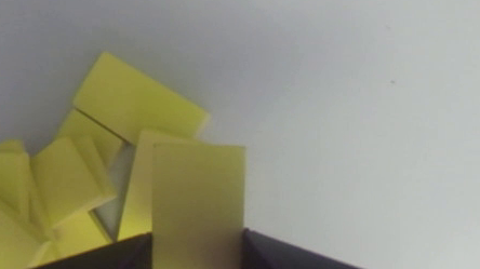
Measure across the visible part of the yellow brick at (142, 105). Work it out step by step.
Actual span ~ 2.1 cm
Edges: (123, 138), (156, 82)
Span in pixels = sqrt((156 - 123)**2 + (138 - 82)**2) = 65 px
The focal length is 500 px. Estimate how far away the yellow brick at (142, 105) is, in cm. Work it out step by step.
Distance from the camera = focal length * actual span / span in pixels = 500 * 2.1 / 65 = 16.2 cm
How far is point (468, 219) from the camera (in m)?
0.147
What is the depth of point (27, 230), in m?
0.132
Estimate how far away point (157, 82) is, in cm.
16.0
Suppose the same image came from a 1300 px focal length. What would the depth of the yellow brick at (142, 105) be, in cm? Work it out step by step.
Distance from the camera = focal length * actual span / span in pixels = 1300 * 2.1 / 65 = 42.0 cm
